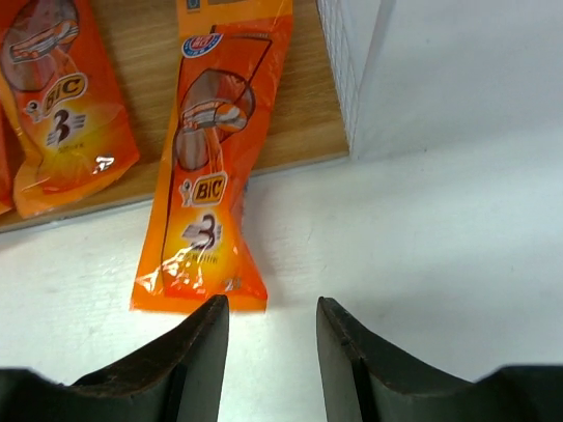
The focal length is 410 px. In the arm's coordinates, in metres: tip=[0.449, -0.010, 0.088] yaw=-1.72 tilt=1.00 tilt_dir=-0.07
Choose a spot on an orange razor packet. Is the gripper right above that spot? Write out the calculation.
Orange razor packet: pixel (63, 104)
Spot straight below the gripper: (285, 299)
Offset right in the image ≈ -0.120 m
Offset up in the image ≈ 0.106 m
Image right, in the arm's axes = (cos(yaw), sin(yaw)) = (cos(-1.72), sin(-1.72)) = (-0.149, -0.989)
Image up, in the arm's axes = (-sin(yaw), cos(yaw)) = (0.989, -0.149)
Move = offset right × image right + offset up × image up = -0.120 × (-0.149, -0.989) + 0.106 × (0.989, -0.149) = (0.123, 0.103) m
Target = tip + move = (0.449, -0.010) + (0.123, 0.103) = (0.572, 0.093) m
Distance to move = √(0.123² + 0.103²) = 0.160 m
Lined up (within 0.02 m)? 0.160 ≥ 0.02, so no
